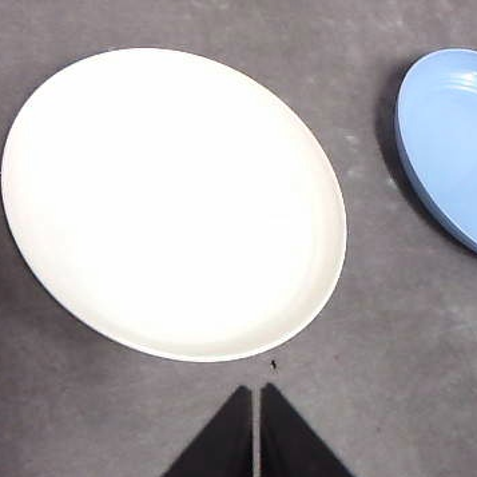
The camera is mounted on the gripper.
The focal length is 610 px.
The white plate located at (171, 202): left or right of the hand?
Left!
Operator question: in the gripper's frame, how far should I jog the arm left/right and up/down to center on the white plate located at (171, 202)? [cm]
The gripper should go 5.4 cm left and 2.9 cm down.
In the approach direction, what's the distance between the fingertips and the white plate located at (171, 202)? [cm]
25.9 cm along the approach axis.
